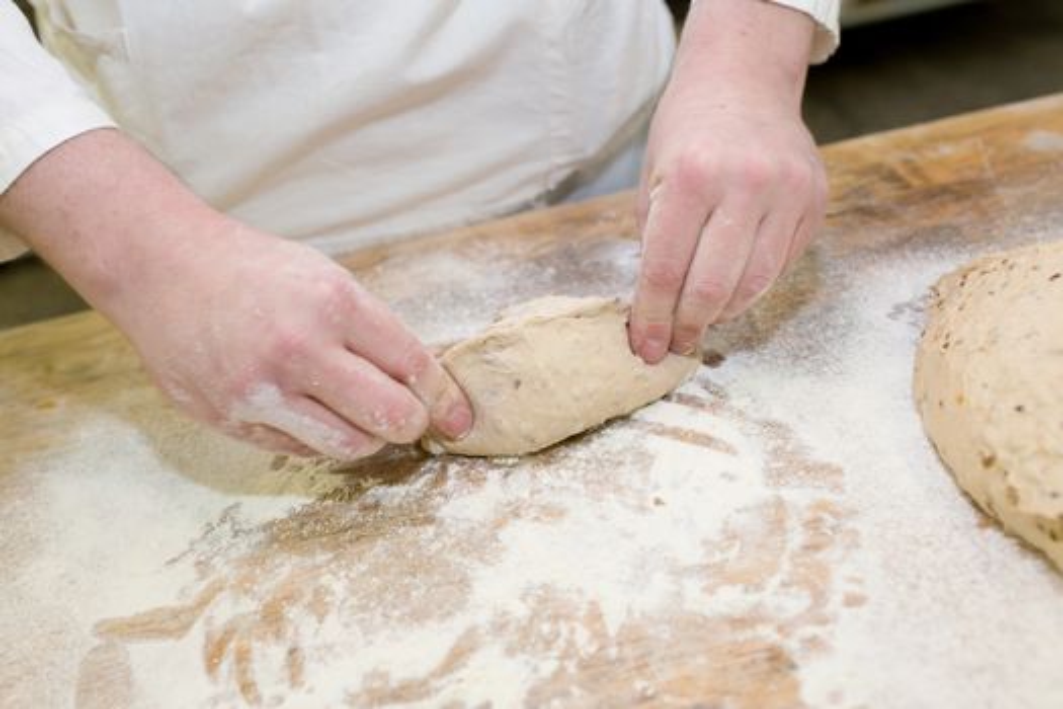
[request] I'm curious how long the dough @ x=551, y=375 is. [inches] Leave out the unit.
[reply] 4.9
